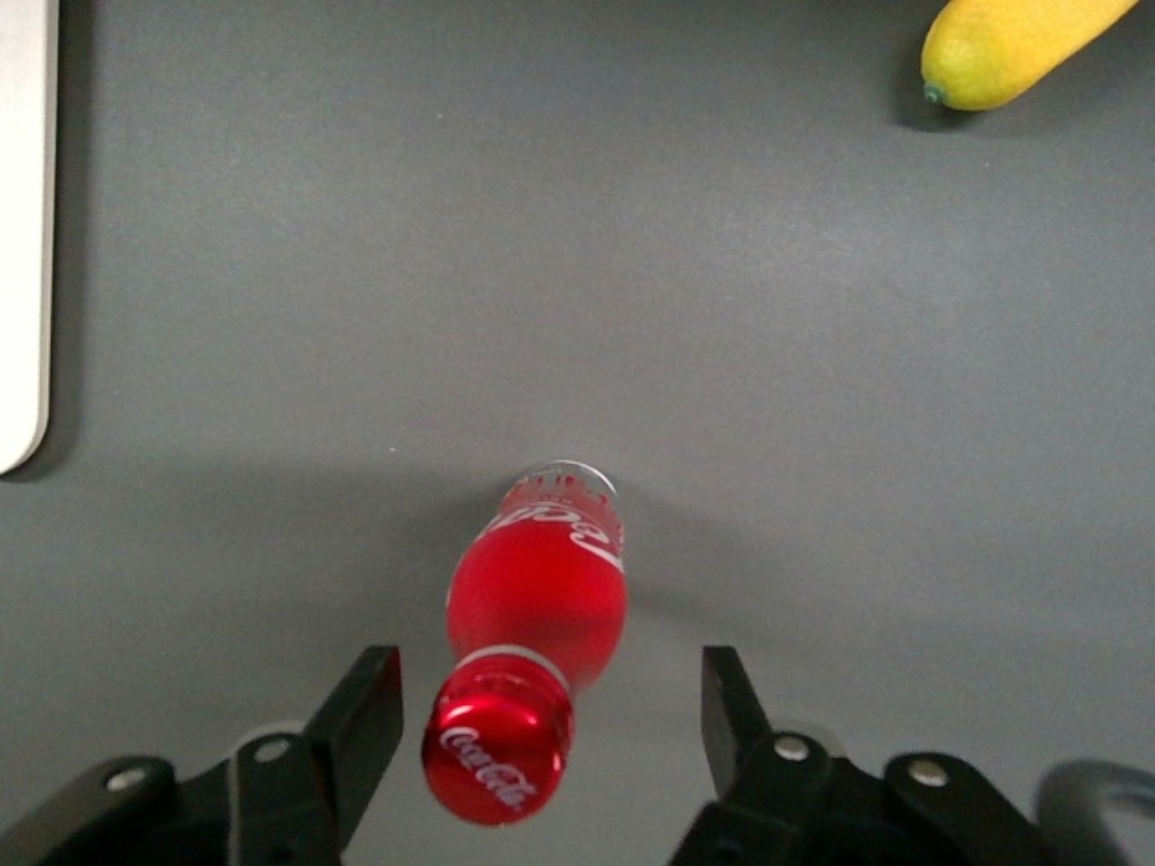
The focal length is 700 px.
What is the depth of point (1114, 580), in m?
0.309
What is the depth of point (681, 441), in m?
0.305
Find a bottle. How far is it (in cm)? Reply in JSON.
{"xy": [535, 605], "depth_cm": 16.4}
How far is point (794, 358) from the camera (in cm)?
30.0
